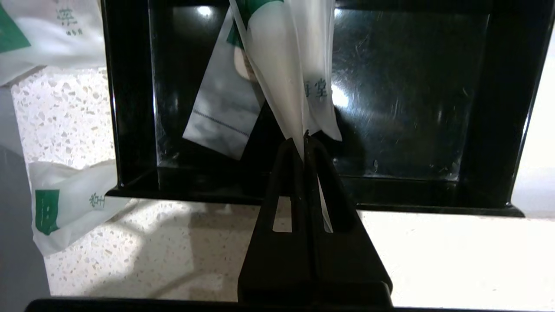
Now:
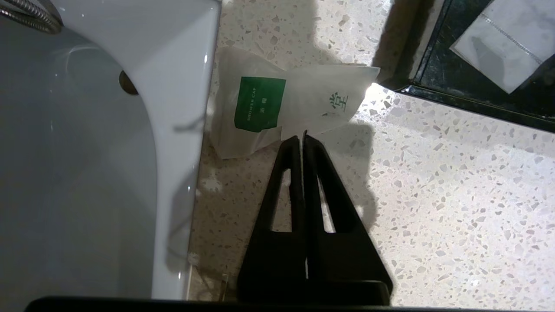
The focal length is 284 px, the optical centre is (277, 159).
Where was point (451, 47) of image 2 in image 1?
[183, 136]
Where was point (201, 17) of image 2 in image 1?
hidden
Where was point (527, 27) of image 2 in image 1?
[228, 113]
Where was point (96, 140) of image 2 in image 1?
hidden
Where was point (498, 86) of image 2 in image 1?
[228, 157]
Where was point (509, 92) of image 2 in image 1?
[239, 159]
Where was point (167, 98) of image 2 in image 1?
hidden
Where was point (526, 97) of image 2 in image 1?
[253, 160]
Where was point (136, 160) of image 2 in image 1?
hidden
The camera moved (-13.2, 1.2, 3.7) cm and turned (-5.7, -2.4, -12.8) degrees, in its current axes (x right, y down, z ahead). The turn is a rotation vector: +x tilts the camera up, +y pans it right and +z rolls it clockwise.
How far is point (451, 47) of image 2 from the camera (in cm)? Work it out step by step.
Match in image 1: (183, 136)
Lens distortion: small
Corrected for the turn = (183, 136) rotated by (5.7, 2.4, 12.8) degrees = (205, 89)
Parallax in x = 205 − 451 = -246 px
Pixels from centre = 205 − 277 = -72 px
Depth = (focal length × move right − pixels from centre × move ahead) ÷ parallax = (284 × (-13.2) − (-72) × 3.7) ÷ (-246) = (-3748.8 − (-266.4)) ÷ (-246) = -3482.4 ÷ (-246) = 14.2 cm
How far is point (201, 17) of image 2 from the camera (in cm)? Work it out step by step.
Match in image 1: hidden, so can't triangulate
Depth by eye ≈ 38.8 cm
